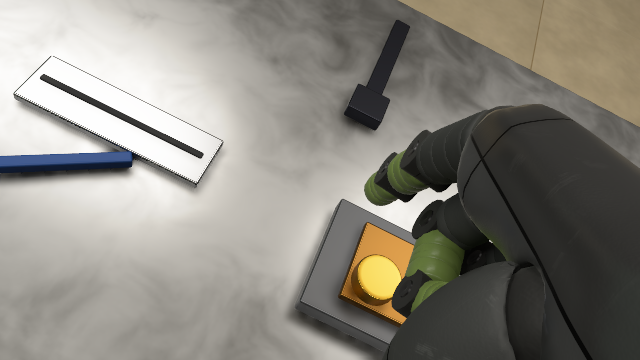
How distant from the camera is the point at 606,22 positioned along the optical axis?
8.121 feet

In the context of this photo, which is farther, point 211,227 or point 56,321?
point 211,227

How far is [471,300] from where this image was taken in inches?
3.80

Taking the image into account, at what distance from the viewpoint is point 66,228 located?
0.395 meters

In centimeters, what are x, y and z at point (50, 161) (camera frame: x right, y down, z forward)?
(-20.0, -1.4, 40.5)

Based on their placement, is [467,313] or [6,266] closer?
[467,313]

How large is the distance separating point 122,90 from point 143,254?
0.146 m

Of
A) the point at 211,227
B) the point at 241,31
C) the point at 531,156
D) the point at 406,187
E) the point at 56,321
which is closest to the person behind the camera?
the point at 531,156

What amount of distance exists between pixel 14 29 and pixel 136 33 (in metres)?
0.099

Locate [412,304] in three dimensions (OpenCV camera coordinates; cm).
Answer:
(2.7, 3.7, 16.1)

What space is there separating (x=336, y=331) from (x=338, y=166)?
15.0 cm

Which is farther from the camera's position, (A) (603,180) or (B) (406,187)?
(B) (406,187)

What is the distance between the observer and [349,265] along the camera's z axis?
1.388 ft

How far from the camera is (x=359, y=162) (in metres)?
0.505

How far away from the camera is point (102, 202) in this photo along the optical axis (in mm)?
413

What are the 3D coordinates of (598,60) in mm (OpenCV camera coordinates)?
(1175, -504, 2304)

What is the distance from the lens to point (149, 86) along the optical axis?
0.478m

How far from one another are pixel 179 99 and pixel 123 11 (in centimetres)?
11.0

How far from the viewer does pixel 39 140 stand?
1.385ft

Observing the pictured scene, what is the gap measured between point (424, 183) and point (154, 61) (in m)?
0.374

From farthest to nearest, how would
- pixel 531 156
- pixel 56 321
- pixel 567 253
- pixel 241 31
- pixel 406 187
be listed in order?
pixel 241 31, pixel 56 321, pixel 406 187, pixel 531 156, pixel 567 253

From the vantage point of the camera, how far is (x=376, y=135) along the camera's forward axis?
0.528 metres

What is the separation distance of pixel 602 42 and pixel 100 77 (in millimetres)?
2439
